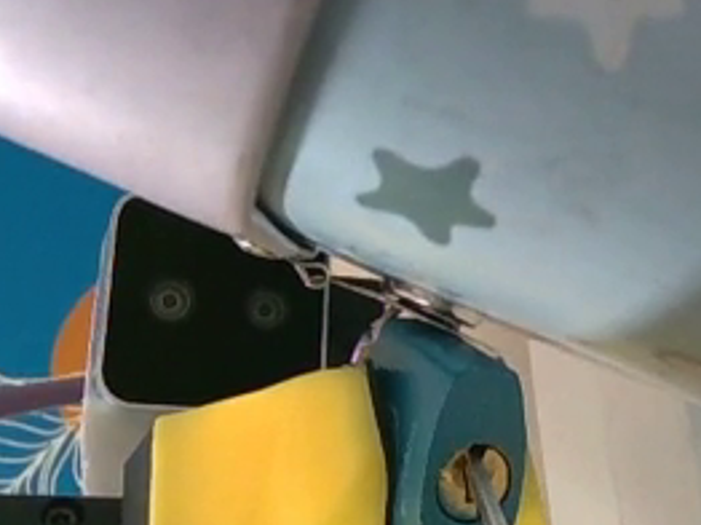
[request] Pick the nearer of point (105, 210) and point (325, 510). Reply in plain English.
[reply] It's point (325, 510).
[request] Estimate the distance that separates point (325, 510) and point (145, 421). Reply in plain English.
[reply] That's roughly 0.099 m.
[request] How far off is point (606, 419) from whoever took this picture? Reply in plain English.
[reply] Looks like 0.477 m.
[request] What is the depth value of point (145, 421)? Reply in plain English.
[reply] Roughly 0.204 m from the viewpoint.
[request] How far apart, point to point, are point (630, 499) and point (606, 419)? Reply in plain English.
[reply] approx 0.045 m
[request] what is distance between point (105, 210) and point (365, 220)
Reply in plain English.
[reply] Somewhere around 0.715 m.
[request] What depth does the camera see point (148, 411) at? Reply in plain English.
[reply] Approximately 0.203 m.
